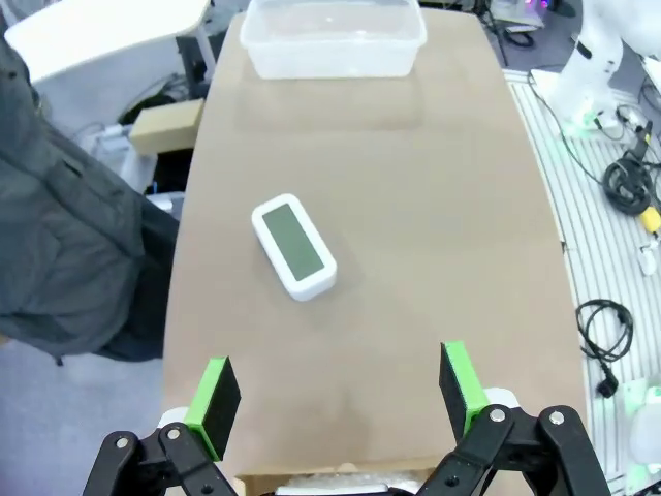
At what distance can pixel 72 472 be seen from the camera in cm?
115.8

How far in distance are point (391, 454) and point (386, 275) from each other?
239mm

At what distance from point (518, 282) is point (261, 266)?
1.221 feet

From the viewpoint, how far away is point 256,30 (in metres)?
0.619

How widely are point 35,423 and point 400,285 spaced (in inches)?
71.83

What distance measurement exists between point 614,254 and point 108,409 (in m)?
1.792

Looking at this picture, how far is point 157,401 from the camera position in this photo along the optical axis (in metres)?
1.300

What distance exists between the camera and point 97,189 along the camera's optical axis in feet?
1.675

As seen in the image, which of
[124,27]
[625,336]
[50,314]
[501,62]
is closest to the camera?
[50,314]

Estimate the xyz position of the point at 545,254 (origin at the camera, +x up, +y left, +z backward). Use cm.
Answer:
(-0.2, -32.7, -51.7)

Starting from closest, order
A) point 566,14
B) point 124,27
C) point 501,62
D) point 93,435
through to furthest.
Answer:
point 124,27
point 93,435
point 501,62
point 566,14

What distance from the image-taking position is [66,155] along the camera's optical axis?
0.442 metres

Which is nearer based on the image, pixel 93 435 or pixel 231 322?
pixel 231 322

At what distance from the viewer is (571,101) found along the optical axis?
29.14 inches

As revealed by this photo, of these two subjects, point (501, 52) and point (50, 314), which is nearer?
point (50, 314)

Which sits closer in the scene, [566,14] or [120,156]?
[120,156]

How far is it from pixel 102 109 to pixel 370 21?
6.690 feet

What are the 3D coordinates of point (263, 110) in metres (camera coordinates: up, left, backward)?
(0.257, 0.125, -0.632)

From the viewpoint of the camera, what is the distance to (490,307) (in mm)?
489

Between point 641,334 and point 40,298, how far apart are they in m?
1.076

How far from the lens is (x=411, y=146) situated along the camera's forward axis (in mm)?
594

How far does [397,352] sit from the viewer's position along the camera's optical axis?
0.470 metres

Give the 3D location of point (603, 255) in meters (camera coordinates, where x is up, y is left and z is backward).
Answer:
(-0.005, -0.574, -0.656)
